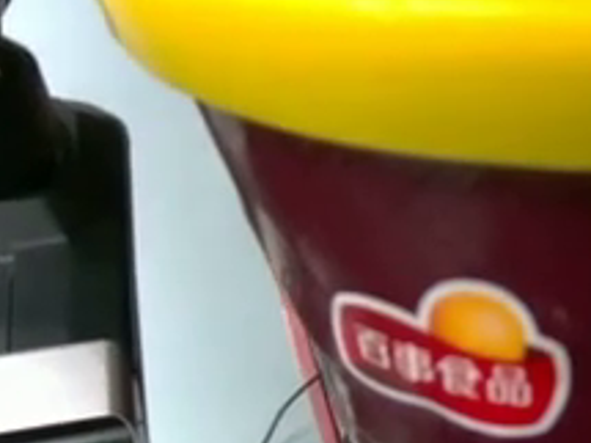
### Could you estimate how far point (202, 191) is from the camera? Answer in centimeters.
163.1 centimeters

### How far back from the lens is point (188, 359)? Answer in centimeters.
139.5 centimeters

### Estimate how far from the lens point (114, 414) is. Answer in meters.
0.482 meters

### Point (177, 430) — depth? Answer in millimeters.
1317 millimeters

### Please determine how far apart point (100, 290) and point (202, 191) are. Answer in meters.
1.091 meters

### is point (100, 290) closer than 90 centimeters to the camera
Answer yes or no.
Yes

